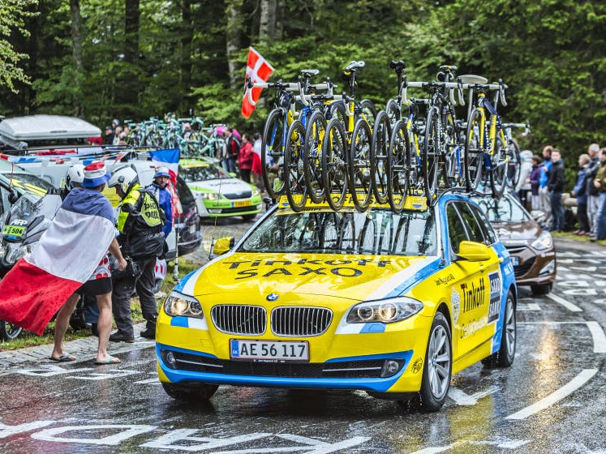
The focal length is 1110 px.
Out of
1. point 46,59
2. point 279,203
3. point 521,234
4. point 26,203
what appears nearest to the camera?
point 279,203

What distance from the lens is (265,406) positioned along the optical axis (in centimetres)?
873

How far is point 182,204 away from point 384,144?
8.93m

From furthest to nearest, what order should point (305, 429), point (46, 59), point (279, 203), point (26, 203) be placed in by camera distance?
point (46, 59) → point (26, 203) → point (279, 203) → point (305, 429)

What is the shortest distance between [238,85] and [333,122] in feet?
101

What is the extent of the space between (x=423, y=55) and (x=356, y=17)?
10.5 ft

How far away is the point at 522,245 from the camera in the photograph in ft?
56.9

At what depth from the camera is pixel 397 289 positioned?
8.21 m

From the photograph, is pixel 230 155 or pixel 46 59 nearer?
pixel 230 155

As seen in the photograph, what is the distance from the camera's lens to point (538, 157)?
31.0 meters

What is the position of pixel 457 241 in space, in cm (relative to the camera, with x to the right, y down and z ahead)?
(137, 13, 986)

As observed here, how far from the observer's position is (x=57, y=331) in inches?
438

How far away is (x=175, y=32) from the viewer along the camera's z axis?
45.1 metres

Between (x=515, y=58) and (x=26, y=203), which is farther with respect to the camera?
(x=515, y=58)

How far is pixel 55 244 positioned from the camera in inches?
415

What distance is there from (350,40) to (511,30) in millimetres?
5739

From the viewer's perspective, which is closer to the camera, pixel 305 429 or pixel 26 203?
pixel 305 429

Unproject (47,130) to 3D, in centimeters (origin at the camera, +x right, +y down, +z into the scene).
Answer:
(-571, -215, 2484)

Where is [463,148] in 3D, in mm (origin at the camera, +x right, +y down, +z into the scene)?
(1778, -867, 12331)

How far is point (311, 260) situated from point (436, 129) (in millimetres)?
2997

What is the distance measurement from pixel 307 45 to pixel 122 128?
7552 millimetres

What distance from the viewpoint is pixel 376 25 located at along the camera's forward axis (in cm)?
4150

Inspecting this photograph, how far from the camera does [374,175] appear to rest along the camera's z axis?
9532mm
